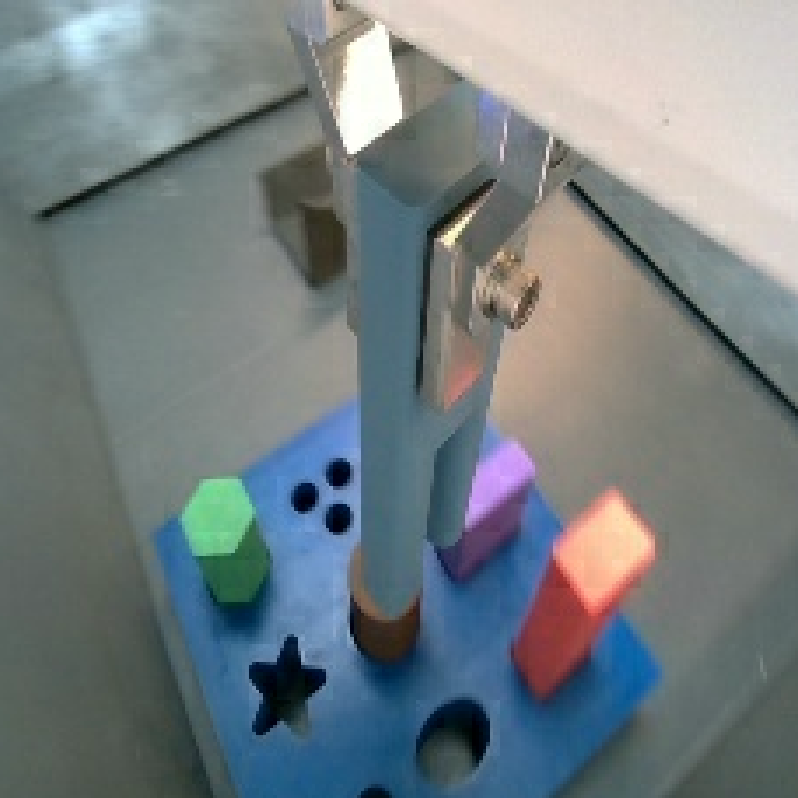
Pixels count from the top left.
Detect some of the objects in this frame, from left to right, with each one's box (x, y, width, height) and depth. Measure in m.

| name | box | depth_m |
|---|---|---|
| green hexagonal block | [182, 480, 88, 126] | 0.295 |
| purple block | [438, 441, 98, 140] | 0.309 |
| red block | [514, 490, 140, 210] | 0.236 |

